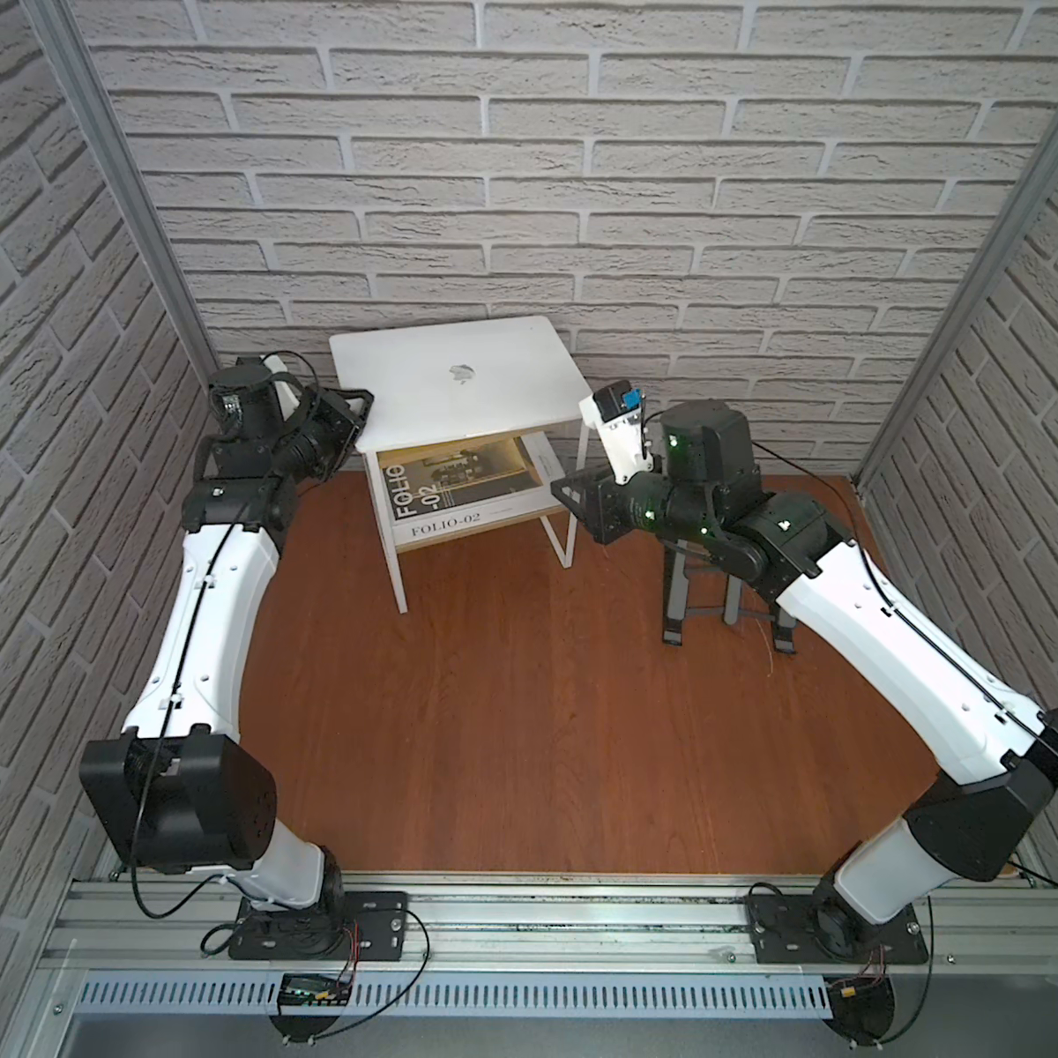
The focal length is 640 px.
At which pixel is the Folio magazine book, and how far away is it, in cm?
(477, 487), 93.9 cm
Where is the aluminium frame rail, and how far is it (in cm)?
(378, 925), 75.1 cm
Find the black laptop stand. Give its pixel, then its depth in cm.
(679, 564), 102.1 cm
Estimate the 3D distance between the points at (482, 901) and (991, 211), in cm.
113.7
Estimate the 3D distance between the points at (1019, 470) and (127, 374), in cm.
122.9
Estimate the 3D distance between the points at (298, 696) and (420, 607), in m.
0.23
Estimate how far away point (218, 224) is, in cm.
90.0
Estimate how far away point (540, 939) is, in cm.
75.2
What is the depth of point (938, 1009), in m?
0.71
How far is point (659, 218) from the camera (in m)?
0.89
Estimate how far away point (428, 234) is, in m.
0.91
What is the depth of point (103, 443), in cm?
81.4
